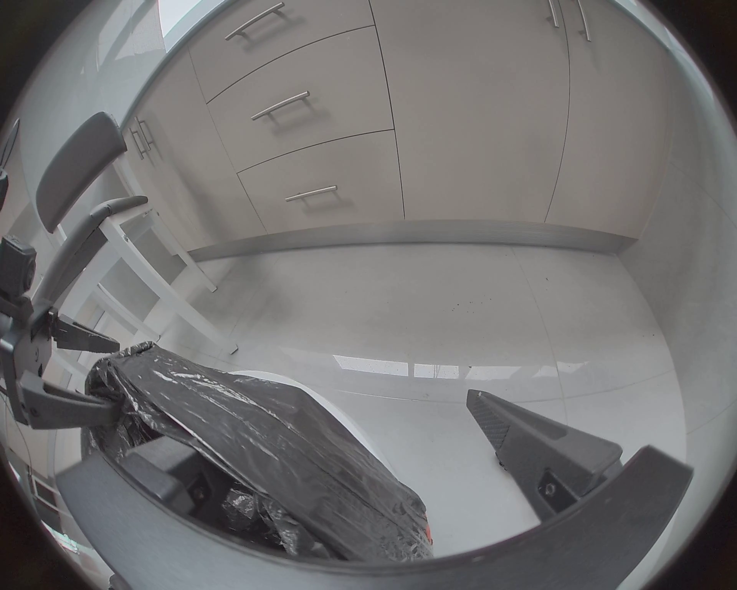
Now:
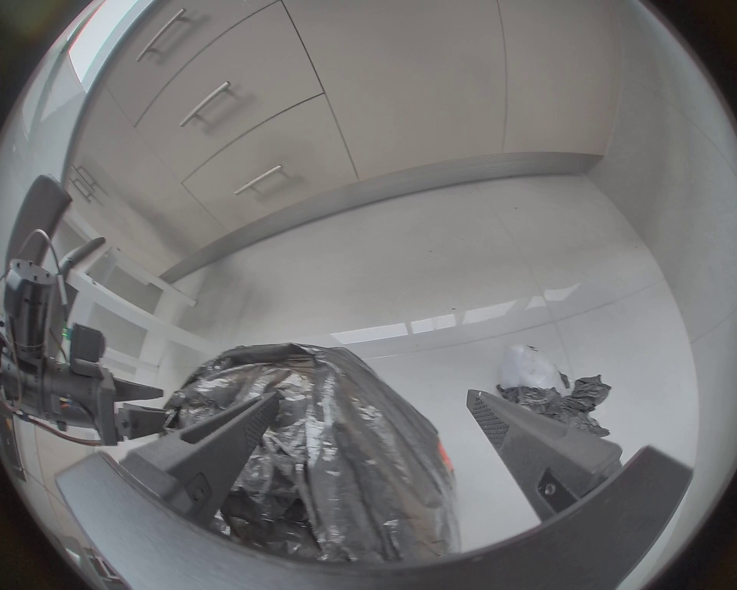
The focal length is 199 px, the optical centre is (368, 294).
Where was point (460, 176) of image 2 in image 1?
[499, 236]
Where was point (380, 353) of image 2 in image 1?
[383, 392]
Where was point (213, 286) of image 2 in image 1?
[237, 278]
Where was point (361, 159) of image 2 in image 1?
[412, 201]
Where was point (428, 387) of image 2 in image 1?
[426, 436]
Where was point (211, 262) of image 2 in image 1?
[242, 255]
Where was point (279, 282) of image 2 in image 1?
[303, 295]
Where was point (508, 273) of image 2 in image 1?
[527, 341]
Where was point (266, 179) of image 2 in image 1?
[318, 195]
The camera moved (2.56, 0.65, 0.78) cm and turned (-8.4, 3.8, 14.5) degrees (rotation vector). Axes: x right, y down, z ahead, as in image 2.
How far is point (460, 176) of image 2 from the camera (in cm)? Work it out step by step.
Match in image 1: (499, 236)
Lens distortion: too large to triangulate
Depth by eye ≈ 49.2 cm
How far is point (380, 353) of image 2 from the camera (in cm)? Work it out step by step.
Match in image 1: (383, 392)
Lens distortion: small
Corrected for the turn = (383, 392) rotated by (8.4, -3.8, -14.5) degrees = (388, 353)
Parallax in x = 388 − 380 = 8 px, too small to triangulate
Depth by eye ≈ 35.4 cm
